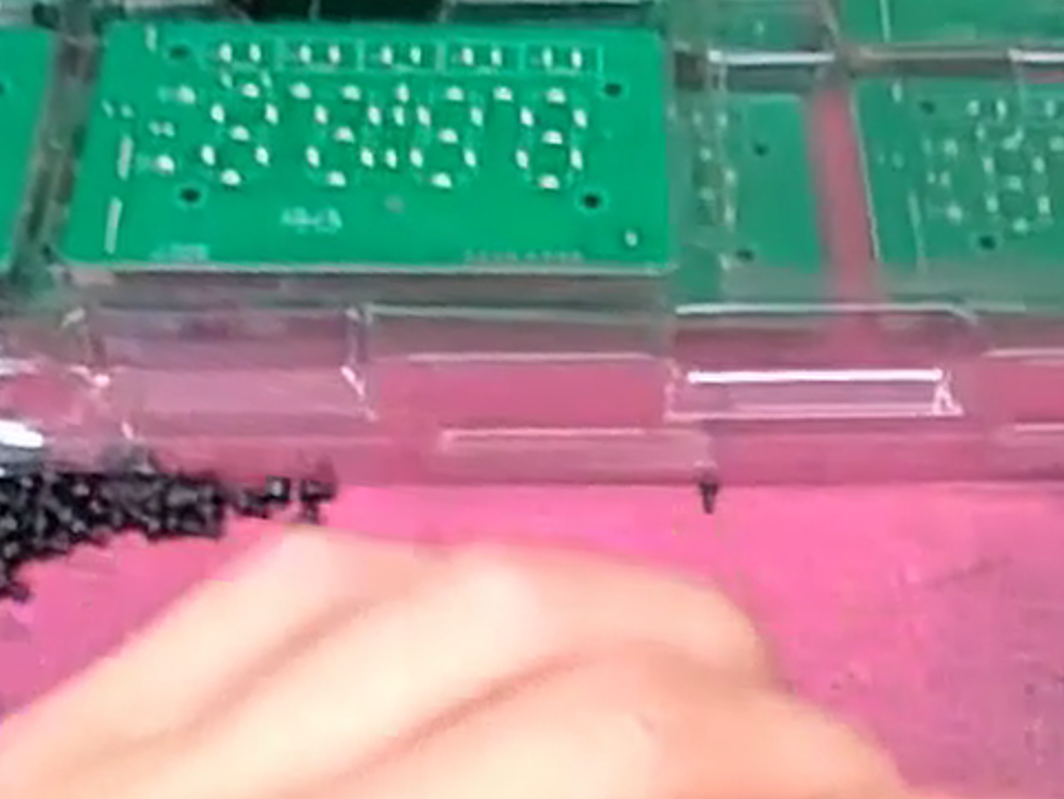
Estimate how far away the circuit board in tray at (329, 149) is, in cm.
31.2
